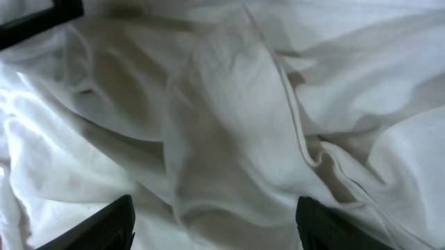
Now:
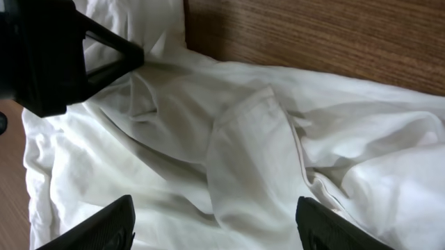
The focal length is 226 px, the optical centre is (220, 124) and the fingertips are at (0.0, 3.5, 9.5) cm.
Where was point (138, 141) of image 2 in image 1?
[86, 118]
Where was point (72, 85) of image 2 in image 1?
out of view
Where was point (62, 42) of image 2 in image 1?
out of view
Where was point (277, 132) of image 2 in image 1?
[257, 83]
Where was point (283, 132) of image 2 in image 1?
[267, 82]
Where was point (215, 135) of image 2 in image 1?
[169, 98]
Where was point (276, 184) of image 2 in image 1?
[260, 164]
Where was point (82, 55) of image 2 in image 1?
out of view
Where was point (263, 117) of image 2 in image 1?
[235, 61]
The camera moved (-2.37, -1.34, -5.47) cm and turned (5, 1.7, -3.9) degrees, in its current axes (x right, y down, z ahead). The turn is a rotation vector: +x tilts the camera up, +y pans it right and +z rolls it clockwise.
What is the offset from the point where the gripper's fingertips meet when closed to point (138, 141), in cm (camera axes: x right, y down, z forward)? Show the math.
In image 1: (86, 118)
Lens distortion: small
Without the rotation = (86, 118) rotated by (-5, -1.7, 3.9) degrees = (77, 128)
Disparity in x = 77 - 138 = -61 px
Pixels from centre = 77 - 220 = -143 px
Depth = (focal length * move right - pixels from centre * move ahead) / disparity = (226 * (-2.37) - (-143) * (-5.47)) / (-61) = (-535.62 - 782.21) / (-61) = -1317.83 / (-61) = 21.6 cm
Right of the camera = (x - centre x) * depth / focal length = (138 - 220) * 21.6 / 226 = -7.8 cm
Down from the camera = (y - centre y) * depth / focal length = (141 - 124) * 21.6 / 226 = 1.6 cm
From the fingertips = (right, down, depth) - fingertips = (-7.8, 1.6, 21.6) - (0.0, 3.5, 9.5) = (-7.8, -1.9, 12.1) cm
Would closing now pinch that exact spot? no
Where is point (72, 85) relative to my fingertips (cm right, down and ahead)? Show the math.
In image 1: out of view, so can't triangulate
Depth ~ 15.0 cm
Right of the camera = (x - centre x) * depth / focal length = (72 - 220) * 15.0 / 226 = -9.8 cm
Down from the camera = (y - centre y) * depth / focal length = (85 - 124) * 15.0 / 226 = -2.6 cm
From the fingertips = (right, down, depth) - fingertips = (-9.8, -2.6, 15.0) - (0.0, 3.5, 9.5) = (-9.8, -6.1, 5.5) cm
Would closing now pinch that exact spot? no
